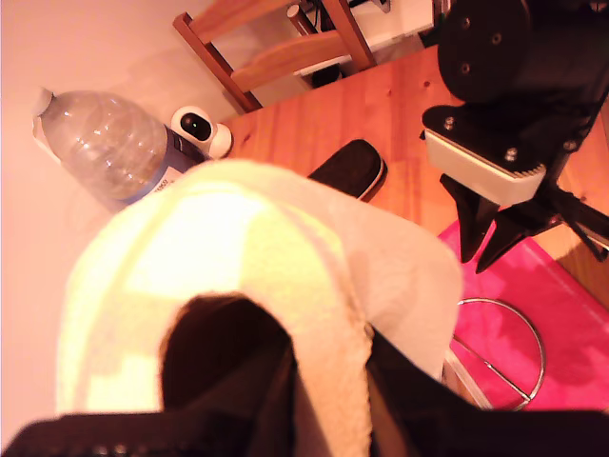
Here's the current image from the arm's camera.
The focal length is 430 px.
the white roll at <238, 248> camera depth (centimetres)	10.3
the point at <573, 317> or the point at <460, 404> farther away	point at <573, 317>
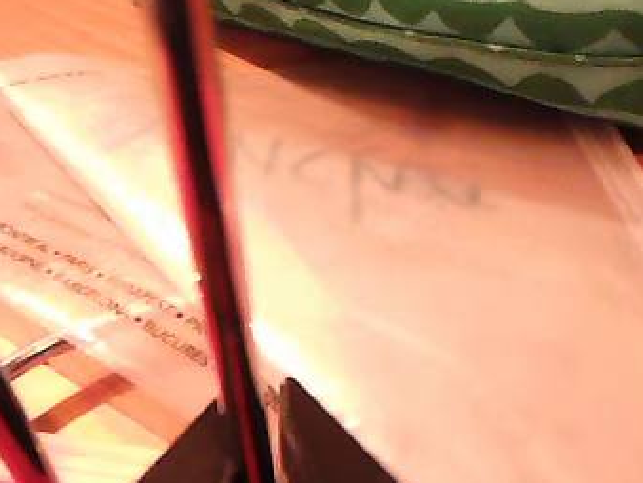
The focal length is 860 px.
the point at <573, 124> camera depth (centimetres)	22.9
the point at <134, 99> or the point at <406, 267> farther away	point at <134, 99>
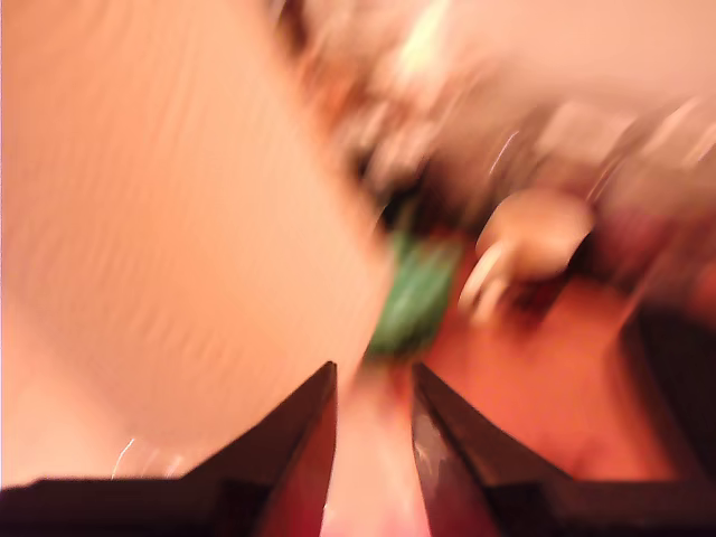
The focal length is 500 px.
the point at <332, 515> camera depth (centimetres)	34.7
the point at <559, 367> or the point at <413, 35> farther away	point at <413, 35>
